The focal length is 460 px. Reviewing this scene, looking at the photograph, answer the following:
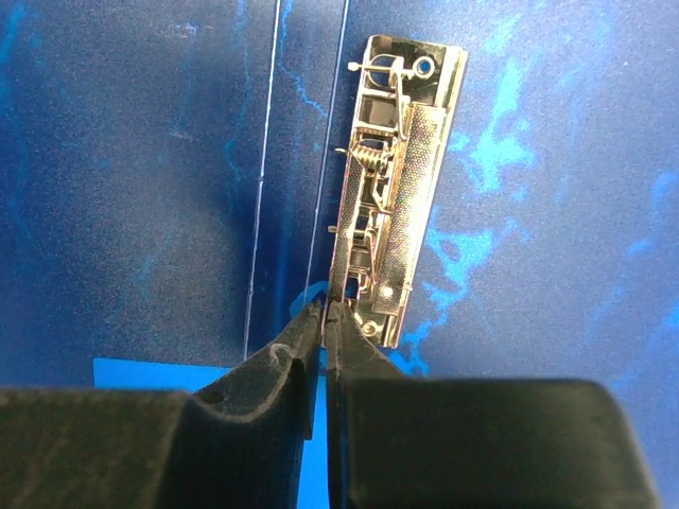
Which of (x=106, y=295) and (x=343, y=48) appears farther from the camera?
(x=106, y=295)

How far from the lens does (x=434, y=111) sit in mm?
134

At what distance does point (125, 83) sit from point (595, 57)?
137mm

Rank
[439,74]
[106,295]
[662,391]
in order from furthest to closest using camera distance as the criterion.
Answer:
[662,391] → [106,295] → [439,74]

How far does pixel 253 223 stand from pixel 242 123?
31 mm

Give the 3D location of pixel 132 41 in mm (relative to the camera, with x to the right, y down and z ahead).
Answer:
(-58, -59, 128)

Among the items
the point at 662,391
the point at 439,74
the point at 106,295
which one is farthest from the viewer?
the point at 662,391

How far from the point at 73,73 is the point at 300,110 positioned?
65mm

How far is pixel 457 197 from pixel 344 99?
0.05 meters

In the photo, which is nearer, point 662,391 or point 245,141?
point 245,141

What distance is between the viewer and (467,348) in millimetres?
169

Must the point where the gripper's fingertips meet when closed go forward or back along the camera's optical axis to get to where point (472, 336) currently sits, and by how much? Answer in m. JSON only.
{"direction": "forward", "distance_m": 0.019}

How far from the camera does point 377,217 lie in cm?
14.6

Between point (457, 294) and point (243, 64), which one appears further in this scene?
point (457, 294)

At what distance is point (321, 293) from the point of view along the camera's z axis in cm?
15.9

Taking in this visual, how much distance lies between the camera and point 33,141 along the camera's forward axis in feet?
0.45

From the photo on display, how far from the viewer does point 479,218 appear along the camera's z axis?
15.1cm

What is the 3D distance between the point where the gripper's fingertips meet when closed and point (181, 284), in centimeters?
4.9

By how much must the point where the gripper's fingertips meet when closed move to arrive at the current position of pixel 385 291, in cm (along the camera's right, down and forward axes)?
(2.1, -0.7, 0.6)

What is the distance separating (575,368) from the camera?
6.88 inches

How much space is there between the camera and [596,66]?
0.441 feet

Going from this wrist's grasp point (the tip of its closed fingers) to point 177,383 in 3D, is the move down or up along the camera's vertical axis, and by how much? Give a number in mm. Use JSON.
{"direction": "down", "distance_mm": 28}

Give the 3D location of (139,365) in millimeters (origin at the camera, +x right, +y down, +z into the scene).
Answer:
(-73, 40, 167)

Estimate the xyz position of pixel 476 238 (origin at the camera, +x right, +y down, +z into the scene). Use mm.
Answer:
(46, -6, 153)

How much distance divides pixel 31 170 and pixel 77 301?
0.04 meters

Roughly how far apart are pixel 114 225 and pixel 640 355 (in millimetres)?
196

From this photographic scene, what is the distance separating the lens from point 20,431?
0.102ft
